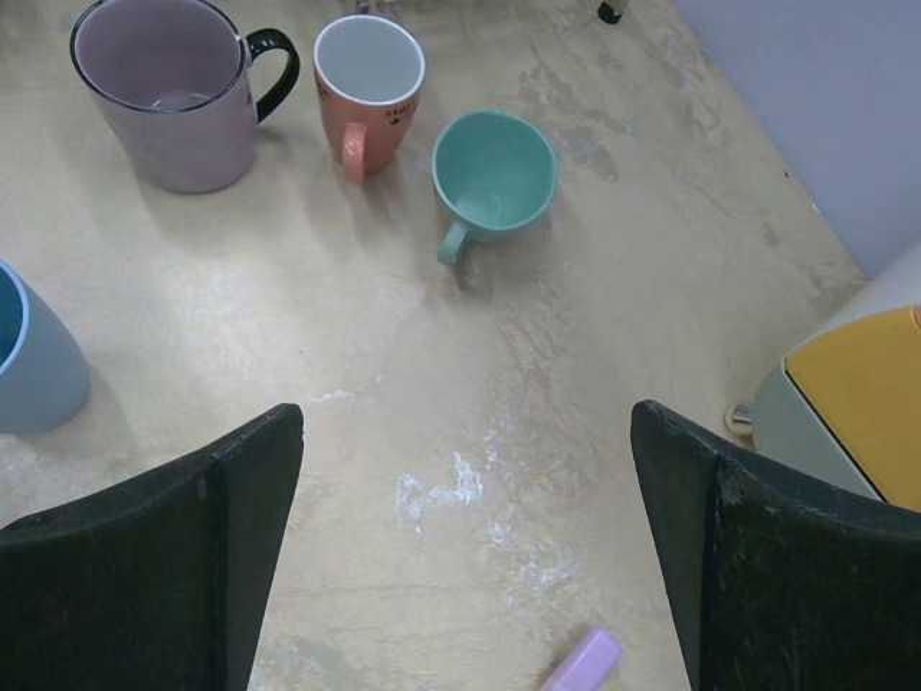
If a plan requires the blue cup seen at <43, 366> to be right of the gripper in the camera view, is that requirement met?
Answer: no
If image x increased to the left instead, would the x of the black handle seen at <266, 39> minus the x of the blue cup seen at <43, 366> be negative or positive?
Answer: negative
